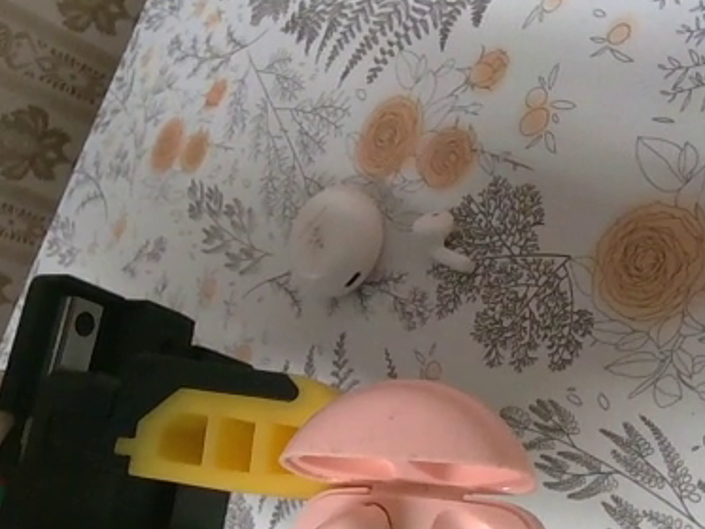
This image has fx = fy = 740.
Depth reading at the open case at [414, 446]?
It's 122 millimeters away.

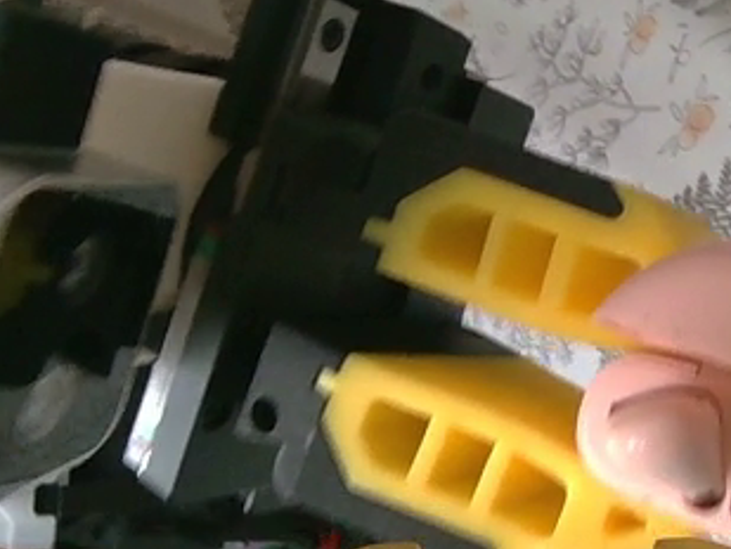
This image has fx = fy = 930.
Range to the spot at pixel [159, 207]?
Approximately 131 millimeters.

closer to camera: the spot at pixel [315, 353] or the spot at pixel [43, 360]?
The spot at pixel [43, 360] is closest.

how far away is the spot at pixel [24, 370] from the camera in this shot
About 117 millimeters from the camera.

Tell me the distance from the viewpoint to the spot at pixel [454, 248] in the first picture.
291 millimeters.

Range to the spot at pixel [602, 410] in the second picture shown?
129 millimeters from the camera.

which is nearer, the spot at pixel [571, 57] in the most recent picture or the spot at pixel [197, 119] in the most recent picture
the spot at pixel [197, 119] in the most recent picture

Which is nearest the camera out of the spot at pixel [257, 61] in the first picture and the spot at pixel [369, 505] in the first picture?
Going with the spot at pixel [369, 505] in the first picture.

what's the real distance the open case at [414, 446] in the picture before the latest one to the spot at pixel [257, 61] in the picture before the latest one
Approximately 367 millimeters.

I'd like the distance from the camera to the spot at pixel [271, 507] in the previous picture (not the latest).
Estimated at 324 millimeters.

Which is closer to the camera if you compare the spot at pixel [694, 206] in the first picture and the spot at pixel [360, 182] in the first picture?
The closer one is the spot at pixel [694, 206] in the first picture.

